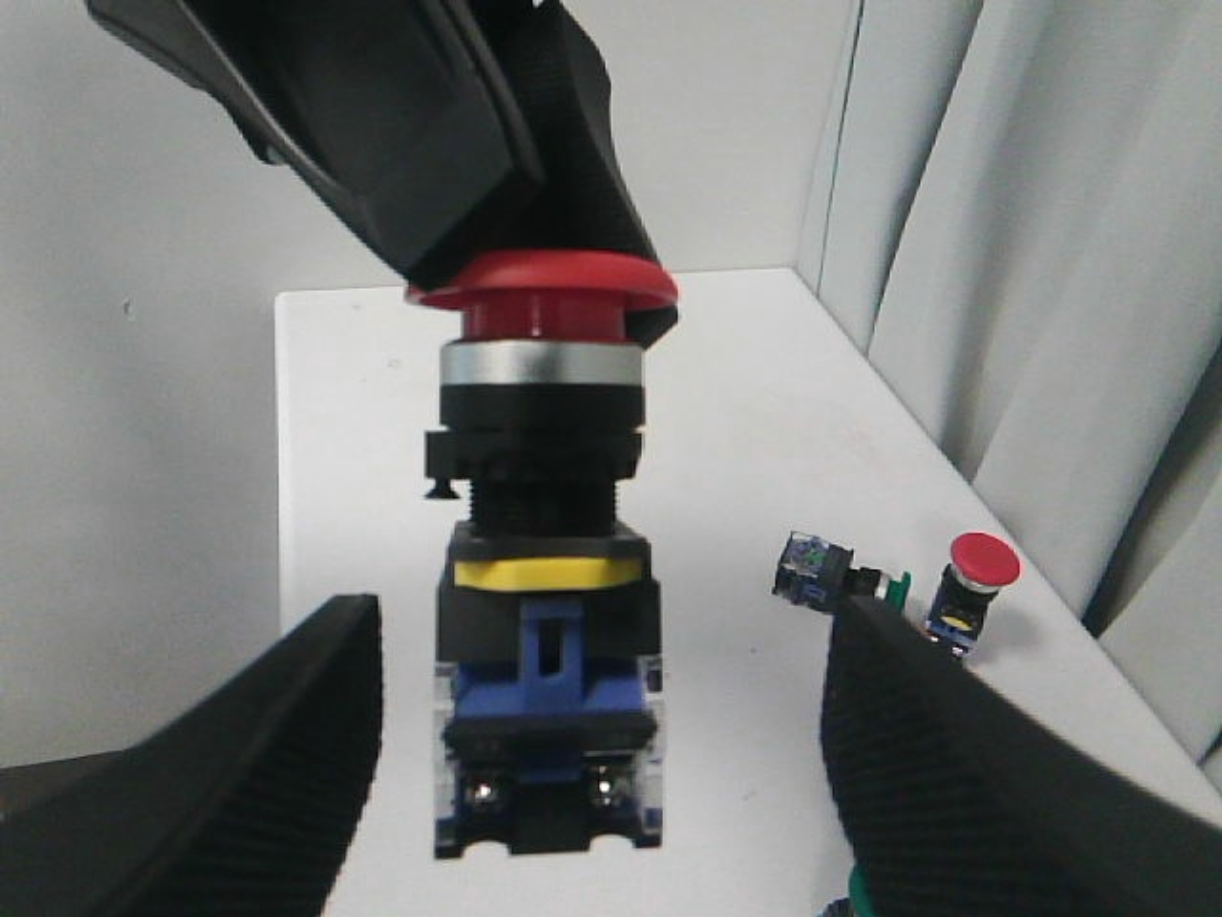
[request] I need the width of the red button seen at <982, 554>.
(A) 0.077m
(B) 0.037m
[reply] B
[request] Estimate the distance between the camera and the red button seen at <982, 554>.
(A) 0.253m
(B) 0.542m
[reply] B
